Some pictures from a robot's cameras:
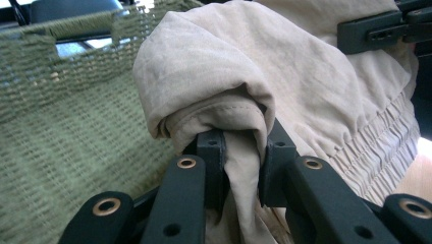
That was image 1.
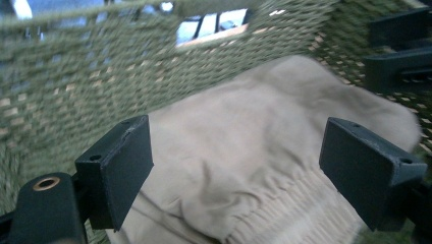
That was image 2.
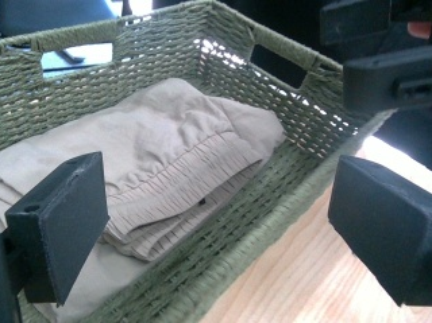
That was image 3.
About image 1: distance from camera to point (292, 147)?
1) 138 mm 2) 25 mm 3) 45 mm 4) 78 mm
4
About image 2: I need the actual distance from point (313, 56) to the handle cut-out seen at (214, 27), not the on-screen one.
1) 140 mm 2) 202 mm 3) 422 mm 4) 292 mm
2
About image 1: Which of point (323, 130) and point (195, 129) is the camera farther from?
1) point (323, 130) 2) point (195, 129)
1
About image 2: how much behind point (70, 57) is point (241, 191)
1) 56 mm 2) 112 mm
1
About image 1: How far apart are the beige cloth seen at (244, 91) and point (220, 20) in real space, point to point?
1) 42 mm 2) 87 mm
2
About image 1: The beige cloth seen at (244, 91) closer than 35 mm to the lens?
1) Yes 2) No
2
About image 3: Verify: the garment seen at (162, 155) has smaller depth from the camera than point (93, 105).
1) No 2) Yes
2
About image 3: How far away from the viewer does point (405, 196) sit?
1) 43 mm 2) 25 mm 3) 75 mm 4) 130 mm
3
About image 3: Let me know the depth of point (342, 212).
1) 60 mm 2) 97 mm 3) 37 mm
2
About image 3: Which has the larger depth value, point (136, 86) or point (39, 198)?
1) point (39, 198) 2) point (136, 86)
2
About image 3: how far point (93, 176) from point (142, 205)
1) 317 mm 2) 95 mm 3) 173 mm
3
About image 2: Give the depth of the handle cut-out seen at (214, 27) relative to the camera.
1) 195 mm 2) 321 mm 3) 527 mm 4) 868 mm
1
